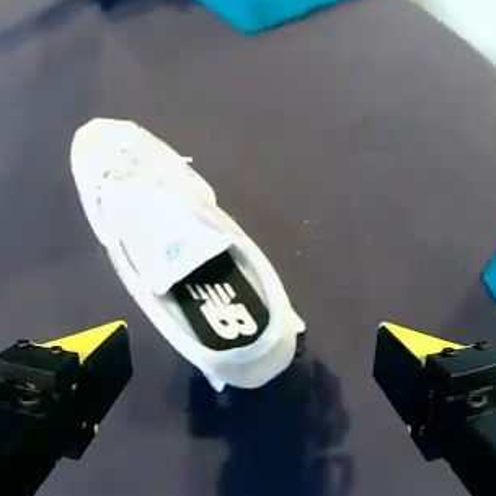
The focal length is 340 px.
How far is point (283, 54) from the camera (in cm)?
42.0
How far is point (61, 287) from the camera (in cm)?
29.3
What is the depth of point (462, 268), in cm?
30.8
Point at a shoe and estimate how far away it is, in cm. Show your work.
Location: (168, 229)
Edge pixels: (128, 291), (227, 213)
Size in the image = √((227 - 128)² + (291 - 213)²) = 126 px
Physical size ≈ 8.7 cm
Distance = focal length × physical size / size in the image = 340 × 8.7 / 126 = 23.5 cm
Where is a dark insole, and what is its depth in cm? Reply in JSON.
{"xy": [224, 312], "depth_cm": 25.2}
